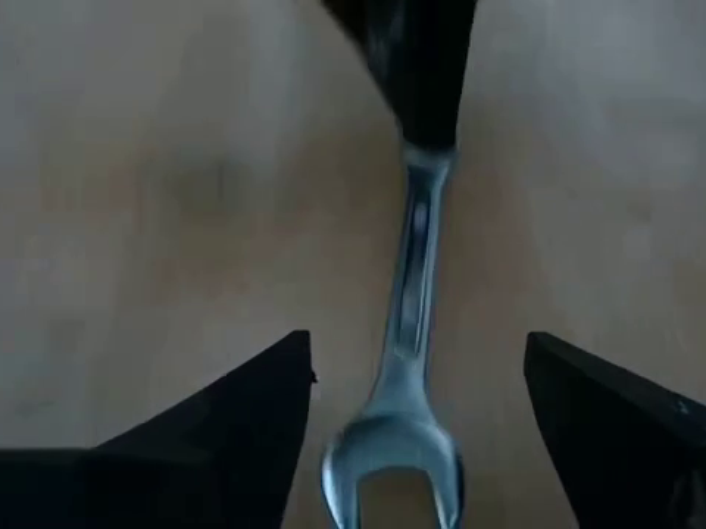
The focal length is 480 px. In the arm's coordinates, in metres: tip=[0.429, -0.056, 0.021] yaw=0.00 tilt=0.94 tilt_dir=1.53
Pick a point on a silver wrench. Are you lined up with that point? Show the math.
Silver wrench: at (394, 435)
Going straight down, the gripper lands at: (408, 378)
Gap right in the picture ≈ -0.004 m
Gap up in the picture ≈ -0.014 m
Picture right, in the arm's axes = (cos(yaw), sin(yaw)) = (cos(0.00), sin(0.00)) = (1.000, 0.000)
Picture up, in the arm's axes = (-sin(yaw), cos(yaw)) = (0.000, 1.000)
Move = gap right * picture right + gap up * picture up = -0.004 * (1.000, 0.000) + (-0.014) * (0.000, 1.000) = (-0.004, -0.014) m
Target = tip + move = (0.429, -0.056) + (-0.004, -0.014) = (0.425, -0.070) m
Length of the move = sqrt((-0.004)^2 + (-0.014)^2) = 0.015 m
Lined up (within 0.02 m)? 0.015 < 0.02, so yes
